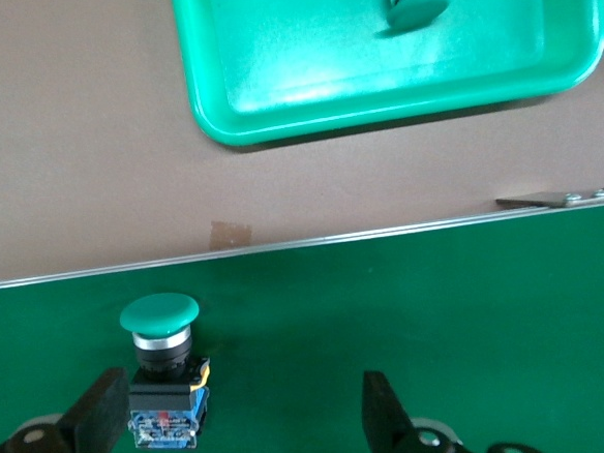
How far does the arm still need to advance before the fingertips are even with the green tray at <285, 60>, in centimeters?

It's 12.5 centimeters.

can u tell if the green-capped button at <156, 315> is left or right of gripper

It's left for the green-capped button at <156, 315>.

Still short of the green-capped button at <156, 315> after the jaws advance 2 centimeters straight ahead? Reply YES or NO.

YES.

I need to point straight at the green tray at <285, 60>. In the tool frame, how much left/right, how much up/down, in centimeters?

The gripper should go 1.9 centimeters right and 16.5 centimeters up.

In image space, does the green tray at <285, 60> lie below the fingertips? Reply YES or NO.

NO.

